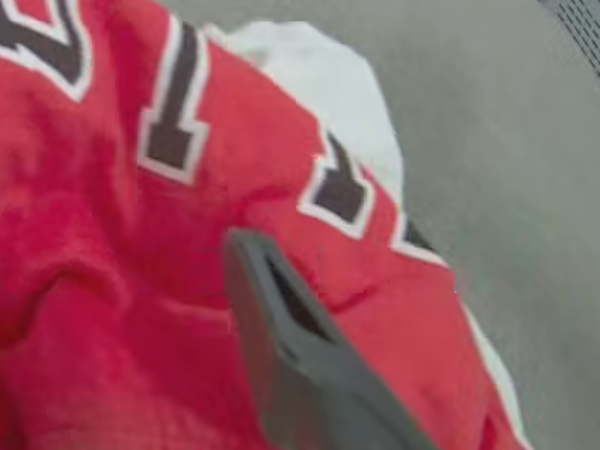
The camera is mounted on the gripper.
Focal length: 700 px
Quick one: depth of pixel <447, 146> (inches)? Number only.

12.4

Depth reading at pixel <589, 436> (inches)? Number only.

11.3

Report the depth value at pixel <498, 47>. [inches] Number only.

15.5

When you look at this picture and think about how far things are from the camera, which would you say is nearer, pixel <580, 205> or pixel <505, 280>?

pixel <505, 280>

